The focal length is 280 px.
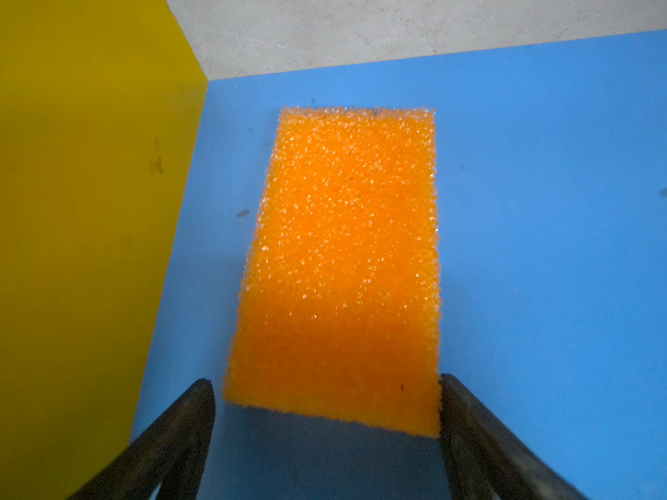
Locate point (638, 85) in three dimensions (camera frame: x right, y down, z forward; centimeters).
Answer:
(15.0, -7.6, 14.0)

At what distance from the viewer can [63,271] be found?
0.264 feet

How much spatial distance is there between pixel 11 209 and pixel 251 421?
93mm

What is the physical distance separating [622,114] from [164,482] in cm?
22.7

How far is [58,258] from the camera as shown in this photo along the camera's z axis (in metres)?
0.079

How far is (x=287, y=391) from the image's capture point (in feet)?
0.298

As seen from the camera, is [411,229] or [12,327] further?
[411,229]

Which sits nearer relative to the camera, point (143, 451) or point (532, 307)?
point (143, 451)

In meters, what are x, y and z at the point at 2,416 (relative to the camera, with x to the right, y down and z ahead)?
(-0.080, 0.038, 0.066)

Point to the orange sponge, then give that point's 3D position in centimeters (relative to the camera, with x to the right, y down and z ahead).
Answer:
[344, 259], at (0.4, 0.3, 10.3)

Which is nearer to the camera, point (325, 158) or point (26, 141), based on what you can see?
point (26, 141)

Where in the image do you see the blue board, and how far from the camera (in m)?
(573, 217), 0.120 m

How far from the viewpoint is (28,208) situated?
0.234ft

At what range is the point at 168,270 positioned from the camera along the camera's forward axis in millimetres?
125

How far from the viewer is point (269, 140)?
0.147 m

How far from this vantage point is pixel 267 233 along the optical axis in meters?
0.107

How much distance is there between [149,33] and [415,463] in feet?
0.627

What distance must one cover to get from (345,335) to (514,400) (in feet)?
0.203

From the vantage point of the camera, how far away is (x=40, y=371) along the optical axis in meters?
0.074
